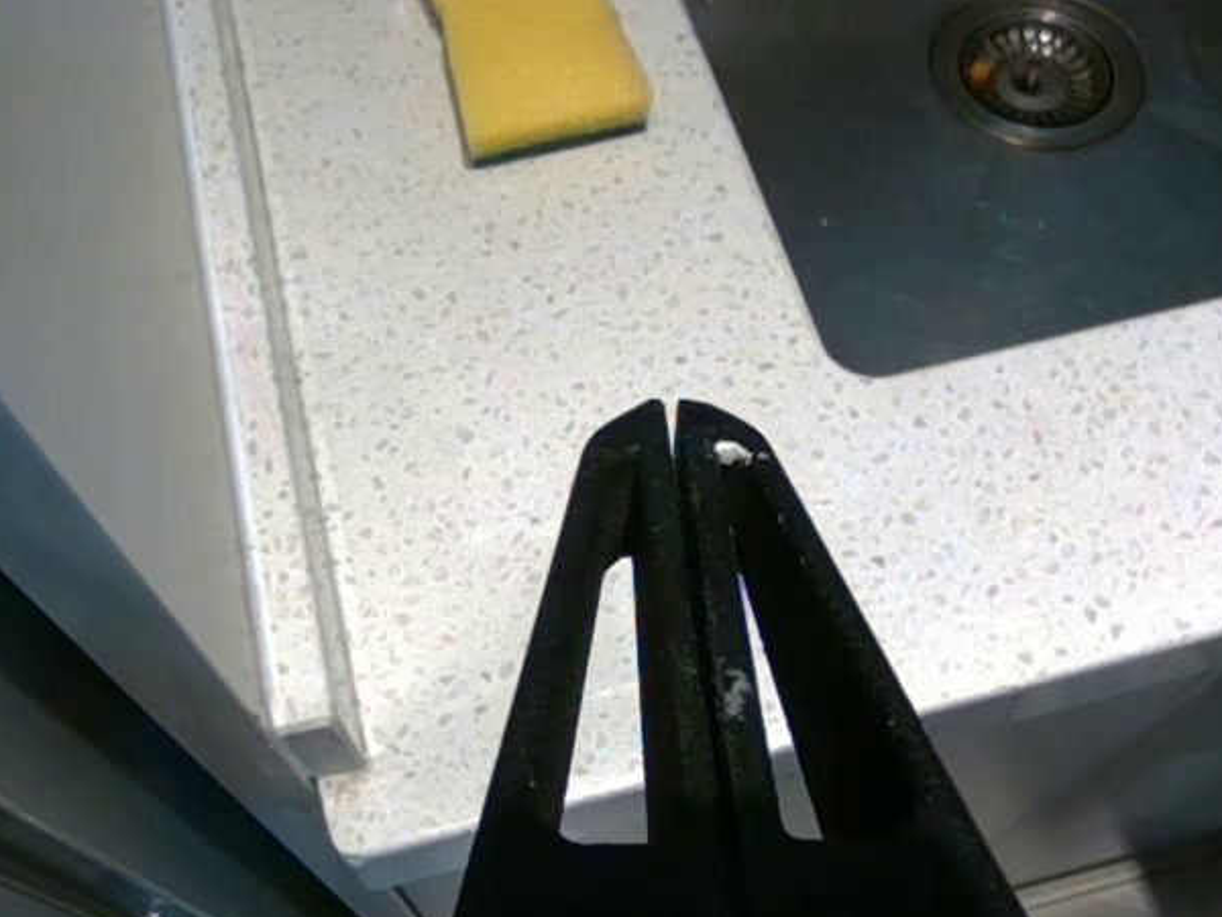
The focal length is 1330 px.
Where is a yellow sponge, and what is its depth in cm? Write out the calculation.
Position in the image: (542, 66)
Opposite edges: (447, 49), (609, 5)
Size in pixels = √((609 − 447)² + (49 − 5)²) = 168 px
Actual size ≈ 5.4 cm
Depth = focal length × actual size / size in pixels = 1330 × 5.4 / 168 = 42.8 cm
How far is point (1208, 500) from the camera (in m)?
0.376
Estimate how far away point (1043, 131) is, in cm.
71.4
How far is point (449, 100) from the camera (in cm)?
43.5
